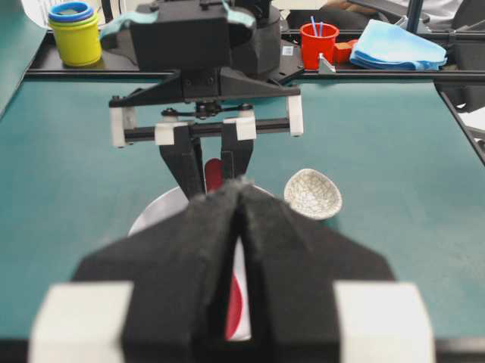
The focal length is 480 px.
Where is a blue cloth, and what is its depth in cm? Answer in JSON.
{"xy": [402, 45], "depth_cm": 88.3}
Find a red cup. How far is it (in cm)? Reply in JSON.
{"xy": [317, 44], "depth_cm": 83.0}
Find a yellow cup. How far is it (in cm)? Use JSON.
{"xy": [73, 34], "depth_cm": 81.1}
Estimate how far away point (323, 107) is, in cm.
74.4
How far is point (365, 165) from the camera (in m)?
0.627
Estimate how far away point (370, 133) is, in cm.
68.9
